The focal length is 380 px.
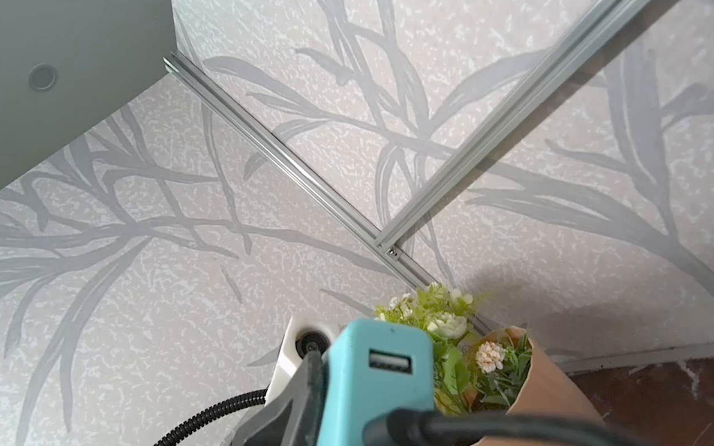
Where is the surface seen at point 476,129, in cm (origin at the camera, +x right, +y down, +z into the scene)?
(14.6, -10.5, 48.6)

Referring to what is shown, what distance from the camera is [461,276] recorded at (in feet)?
2.374

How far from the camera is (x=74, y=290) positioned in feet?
1.954

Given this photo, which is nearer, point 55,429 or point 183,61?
point 55,429

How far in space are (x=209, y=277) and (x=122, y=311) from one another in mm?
144

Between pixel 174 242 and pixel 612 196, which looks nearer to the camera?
pixel 612 196

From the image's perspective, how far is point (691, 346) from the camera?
508mm

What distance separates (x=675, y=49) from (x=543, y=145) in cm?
14.2

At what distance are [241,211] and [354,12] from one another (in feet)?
1.279

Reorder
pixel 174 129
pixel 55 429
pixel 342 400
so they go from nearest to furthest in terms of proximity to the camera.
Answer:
pixel 342 400
pixel 55 429
pixel 174 129

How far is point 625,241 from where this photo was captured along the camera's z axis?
49.1cm

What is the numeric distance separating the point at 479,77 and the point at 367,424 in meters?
0.461

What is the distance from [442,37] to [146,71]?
1.996ft

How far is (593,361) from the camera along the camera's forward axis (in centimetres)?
62.0

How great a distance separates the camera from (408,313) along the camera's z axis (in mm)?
520

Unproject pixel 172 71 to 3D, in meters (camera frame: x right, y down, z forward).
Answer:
(-0.373, -0.280, 0.798)

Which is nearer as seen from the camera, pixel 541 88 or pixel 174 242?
pixel 541 88

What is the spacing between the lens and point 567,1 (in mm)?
383

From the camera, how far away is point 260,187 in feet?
2.537

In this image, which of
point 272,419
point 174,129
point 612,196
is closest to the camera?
point 272,419

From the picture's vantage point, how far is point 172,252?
67.0 centimetres

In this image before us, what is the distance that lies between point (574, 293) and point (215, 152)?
68.7 centimetres

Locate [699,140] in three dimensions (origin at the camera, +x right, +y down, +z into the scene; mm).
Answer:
(332, -72, 385)
